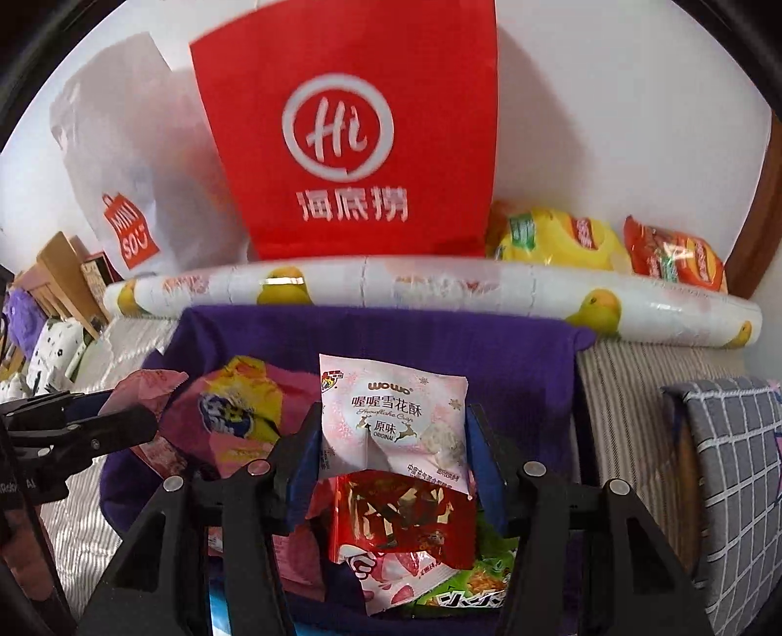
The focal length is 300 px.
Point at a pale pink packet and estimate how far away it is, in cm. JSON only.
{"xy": [392, 418], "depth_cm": 10.0}
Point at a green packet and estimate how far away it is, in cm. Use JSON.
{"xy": [482, 586], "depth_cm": 9.7}
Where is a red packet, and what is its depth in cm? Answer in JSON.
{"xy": [354, 115], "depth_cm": 16.4}
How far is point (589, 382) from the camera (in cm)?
20.7
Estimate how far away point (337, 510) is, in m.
0.117
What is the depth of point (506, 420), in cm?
18.7
